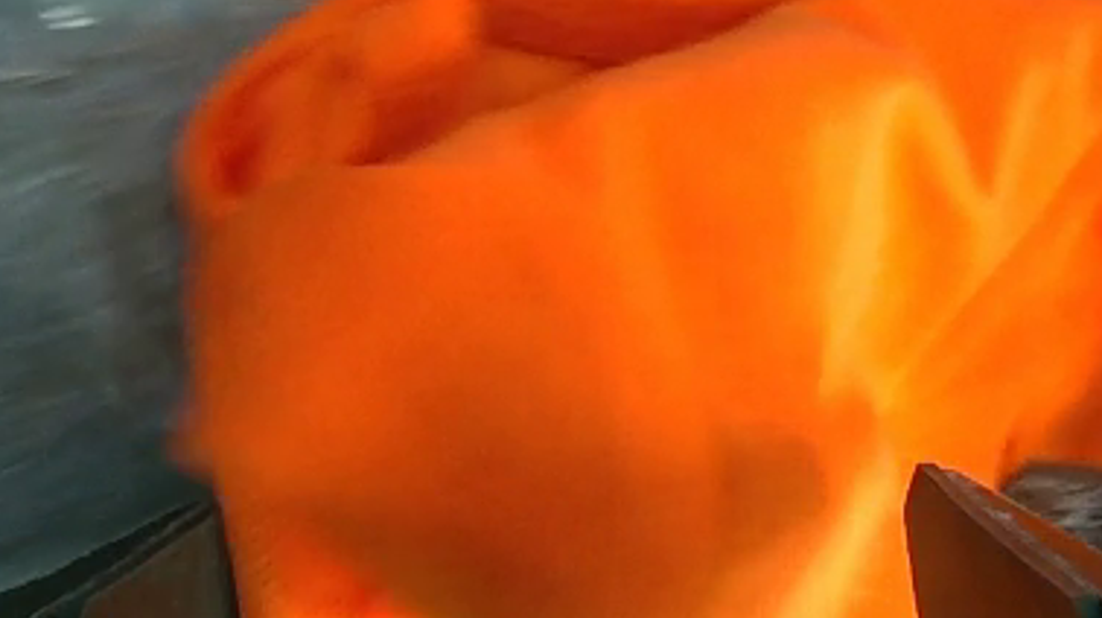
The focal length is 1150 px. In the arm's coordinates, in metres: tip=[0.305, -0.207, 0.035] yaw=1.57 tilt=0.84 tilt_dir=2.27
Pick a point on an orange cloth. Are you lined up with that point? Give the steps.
Orange cloth: pixel (604, 284)
Where the gripper would land if lowered vertically: (578, 503)
Gap right in the image ~ -0.001 m
Gap up in the image ~ 0.032 m
Image right, in the arm's axes = (cos(yaw), sin(yaw)) = (cos(1.57), sin(1.57)) = (0.001, 1.000)
Image up, in the arm's axes = (-sin(yaw), cos(yaw)) = (-1.000, 0.001)
Move = gap right * image right + gap up * image up = -0.001 * (0.001, 1.000) + 0.032 * (-1.000, 0.001) = (-0.032, -0.001) m
New position = tip + move = (0.305, -0.207) + (-0.032, -0.001) = (0.273, -0.208) m
Distance to move = sqrt((-0.032)**2 + (-0.001)**2) = 0.032 m
Lined up (within 0.02 m)? 0.032 >= 0.02, so no
